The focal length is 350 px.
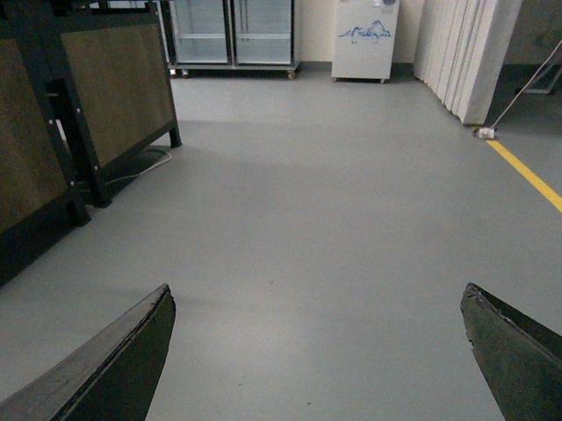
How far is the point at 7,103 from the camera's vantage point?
35.56 inches

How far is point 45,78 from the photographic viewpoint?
39.30 inches

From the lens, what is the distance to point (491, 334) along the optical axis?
0.280ft

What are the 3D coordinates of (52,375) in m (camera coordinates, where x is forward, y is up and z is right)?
(0.067, -0.031, -0.044)

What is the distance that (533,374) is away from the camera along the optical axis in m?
0.073

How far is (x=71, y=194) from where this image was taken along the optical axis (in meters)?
1.148

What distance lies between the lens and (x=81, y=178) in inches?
48.43

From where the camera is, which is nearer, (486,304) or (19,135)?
(486,304)

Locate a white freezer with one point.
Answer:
[364, 39]

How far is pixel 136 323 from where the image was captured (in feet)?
0.266

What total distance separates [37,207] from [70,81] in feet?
1.322

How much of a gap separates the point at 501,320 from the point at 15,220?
3.864 ft

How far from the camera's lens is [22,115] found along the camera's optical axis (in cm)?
94.6

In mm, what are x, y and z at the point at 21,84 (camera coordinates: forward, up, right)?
(934, 351, -702)

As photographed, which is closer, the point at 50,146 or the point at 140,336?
the point at 140,336

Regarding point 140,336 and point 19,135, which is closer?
point 140,336

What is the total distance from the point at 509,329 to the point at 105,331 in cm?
9.2
